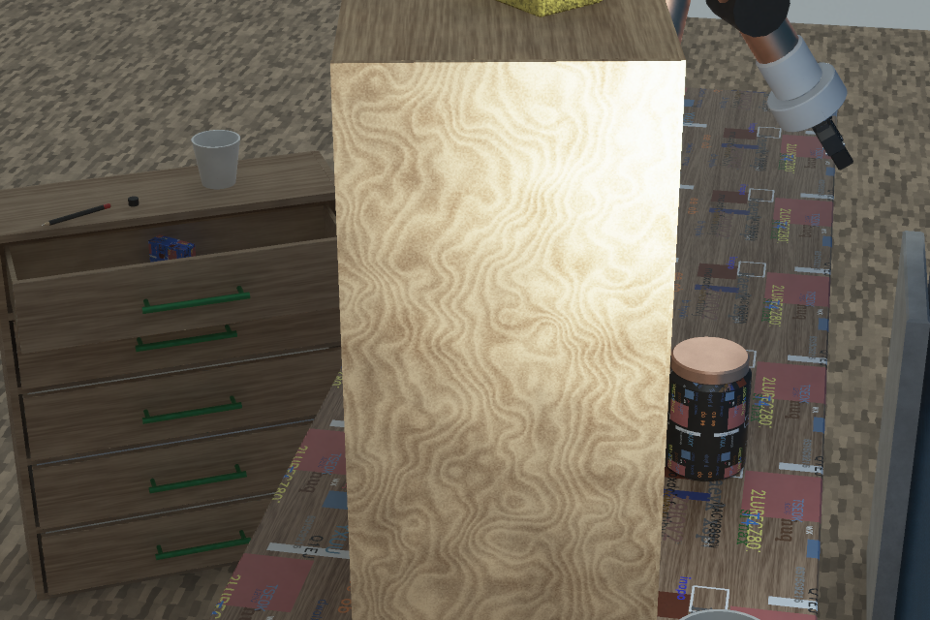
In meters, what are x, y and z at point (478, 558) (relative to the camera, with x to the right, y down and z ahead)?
(0.011, 0.201, 1.497)

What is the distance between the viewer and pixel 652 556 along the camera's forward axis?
1498 mm

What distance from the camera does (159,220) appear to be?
2935 millimetres

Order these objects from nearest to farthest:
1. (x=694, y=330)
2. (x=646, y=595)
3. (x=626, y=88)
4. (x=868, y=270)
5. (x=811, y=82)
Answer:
1. (x=626, y=88)
2. (x=646, y=595)
3. (x=811, y=82)
4. (x=694, y=330)
5. (x=868, y=270)

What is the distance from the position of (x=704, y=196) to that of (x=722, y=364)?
28.51 inches

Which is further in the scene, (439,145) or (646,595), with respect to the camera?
(646,595)

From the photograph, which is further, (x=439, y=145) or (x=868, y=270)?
(x=868, y=270)

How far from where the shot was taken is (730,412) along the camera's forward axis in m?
1.829

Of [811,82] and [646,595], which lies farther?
[811,82]

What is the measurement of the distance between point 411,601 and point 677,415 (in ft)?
1.432

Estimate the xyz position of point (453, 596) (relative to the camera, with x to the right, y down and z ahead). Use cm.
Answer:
(-0.9, 23.4, 151.4)

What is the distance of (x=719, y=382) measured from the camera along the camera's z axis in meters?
1.813

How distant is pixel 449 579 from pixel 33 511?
1.738 meters

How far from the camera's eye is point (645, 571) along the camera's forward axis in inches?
59.22

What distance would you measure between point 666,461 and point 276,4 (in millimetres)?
4504

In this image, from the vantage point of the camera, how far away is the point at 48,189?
3026 millimetres

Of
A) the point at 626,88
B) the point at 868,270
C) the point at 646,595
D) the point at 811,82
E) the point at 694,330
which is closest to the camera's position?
the point at 626,88

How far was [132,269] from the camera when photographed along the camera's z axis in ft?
9.169

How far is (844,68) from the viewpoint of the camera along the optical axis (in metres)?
5.563

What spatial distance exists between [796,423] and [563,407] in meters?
0.604

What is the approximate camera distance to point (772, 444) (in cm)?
193.2

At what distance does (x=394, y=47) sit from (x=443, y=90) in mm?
53

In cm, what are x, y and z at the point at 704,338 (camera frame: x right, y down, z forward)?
(24.2, 2.9, 187.2)
